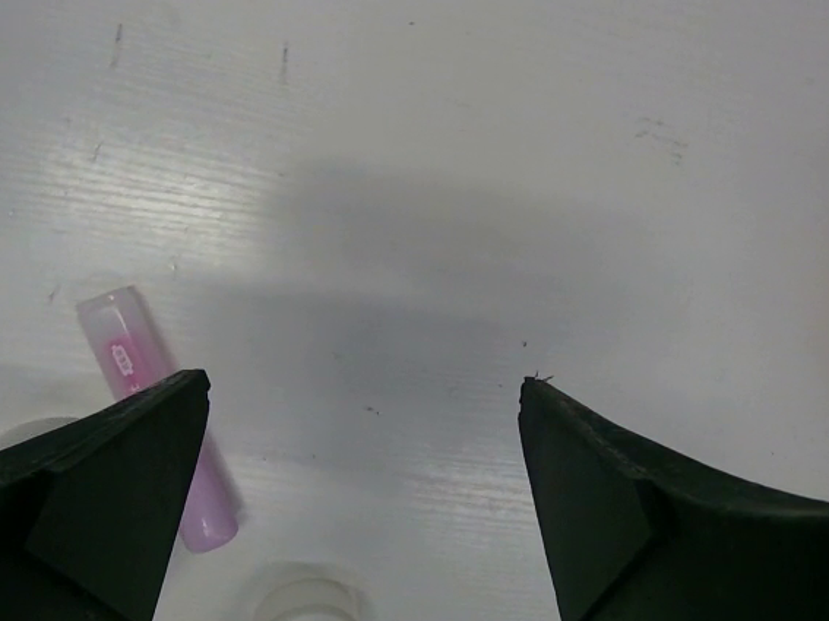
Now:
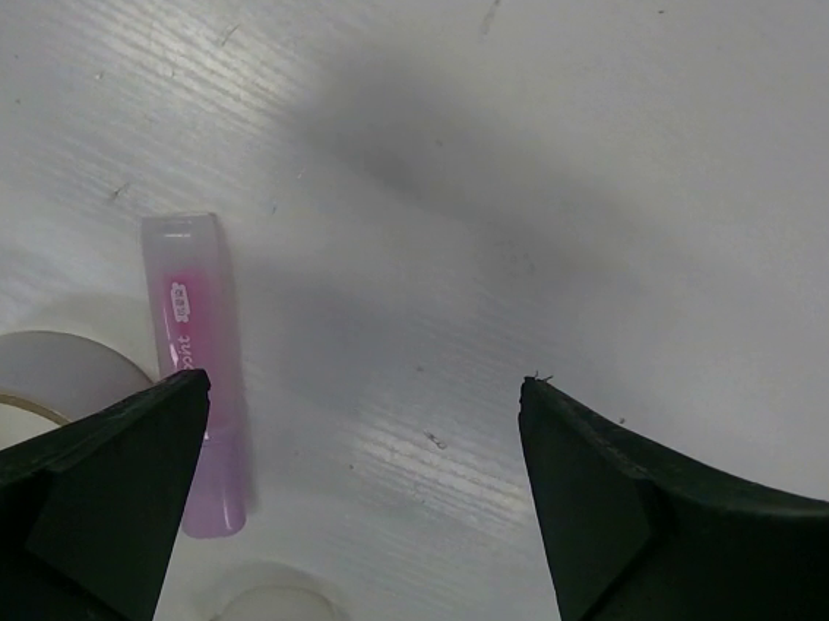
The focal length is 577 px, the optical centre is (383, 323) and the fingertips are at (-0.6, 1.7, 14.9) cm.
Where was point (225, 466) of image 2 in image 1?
[205, 486]
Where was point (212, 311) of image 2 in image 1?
[151, 359]
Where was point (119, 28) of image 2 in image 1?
[14, 174]
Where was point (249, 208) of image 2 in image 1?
[156, 272]
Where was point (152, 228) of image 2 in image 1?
[85, 310]
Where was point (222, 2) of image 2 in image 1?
[84, 129]
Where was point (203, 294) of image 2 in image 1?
[140, 347]
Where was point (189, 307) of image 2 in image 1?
[130, 361]
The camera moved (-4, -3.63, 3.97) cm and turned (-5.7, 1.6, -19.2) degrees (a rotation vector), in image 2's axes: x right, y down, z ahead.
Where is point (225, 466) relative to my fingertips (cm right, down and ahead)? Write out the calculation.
Match in image 1: (205, 486)
Lens distortion: small
With the camera's turn undone = (205, 486) rotated by (5.7, -1.6, 19.2) degrees = (157, 359)
Shift in y = 359 - 466 = -107 px
Pixels from centre = 359 - 323 = 36 px
Depth = (focal length * move down - pixels from centre * move ahead) / shift = (577 * (-3.63) - 36 * 3.97) / (-107) = (-2094.51 - 142.92) / (-107) = -2237.43 / (-107) = 20.9 cm
Right of the camera = (x - centre x) * depth / focal length = (225 - 383) * 20.9 / 577 = -5.7 cm
Down from the camera = (y - centre y) * depth / focal length = (466 - 323) * 20.9 / 577 = 5.2 cm
From the fingertips = (right, down, depth) - fingertips = (-5.7, 5.2, 20.9) - (-0.6, 1.7, 14.9) = (-5.1, 3.5, 6.0) cm
Would closing now pinch that exact spot? no
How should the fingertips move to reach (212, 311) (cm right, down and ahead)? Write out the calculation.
Match in image 1: (151, 359)
Lens distortion: small
With the camera's turn undone = (151, 359) rotated by (5.7, -1.6, 19.2) degrees = (142, 220)
Shift in y = 220 - 311 = -91 px
Pixels from centre = 220 - 323 = -103 px
Depth = (focal length * move down - pixels from centre * move ahead) / shift = (577 * (-3.63) - (-103) * 3.97) / (-91) = (-2094.51 - (-408.91)) / (-91) = -1685.6 / (-91) = 18.5 cm
Right of the camera = (x - centre x) * depth / focal length = (212 - 383) * 18.5 / 577 = -5.5 cm
Down from the camera = (y - centre y) * depth / focal length = (311 - 323) * 18.5 / 577 = -0.4 cm
From the fingertips = (right, down, depth) - fingertips = (-5.5, -0.4, 18.5) - (-0.6, 1.7, 14.9) = (-4.9, -2.1, 3.6) cm
Would closing now pinch that exact spot? no
